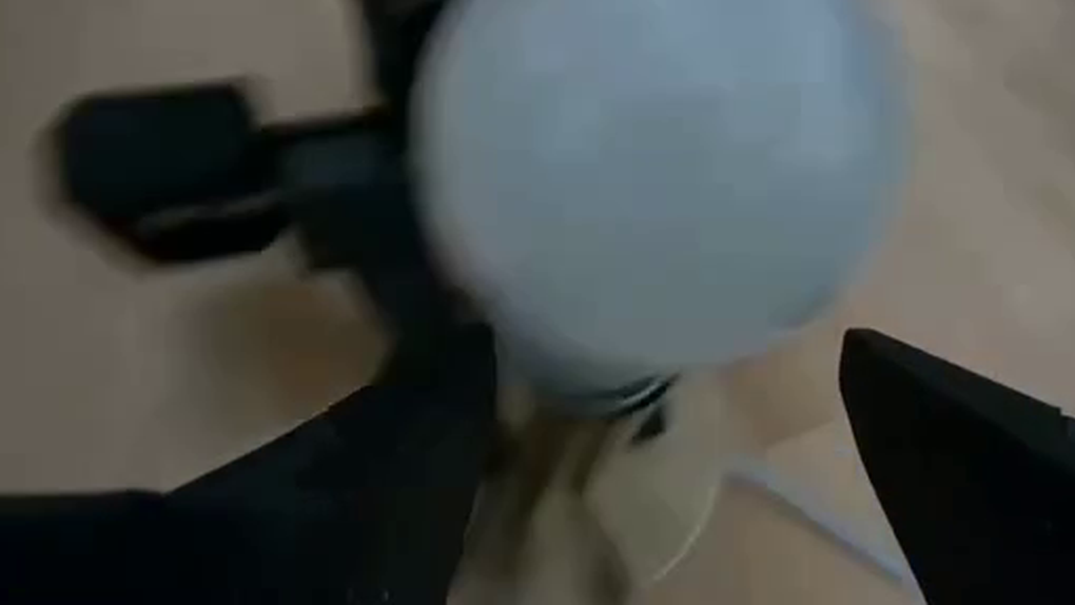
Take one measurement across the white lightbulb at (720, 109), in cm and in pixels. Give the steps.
Real size ~ 5.7 cm
Endpoints: (425, 198), (885, 60)
Size in the image = sqrt((885 - 425)**2 + (198 - 60)**2) = 480 px
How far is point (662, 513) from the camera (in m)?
0.19
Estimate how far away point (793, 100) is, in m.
0.08
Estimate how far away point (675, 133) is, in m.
0.07
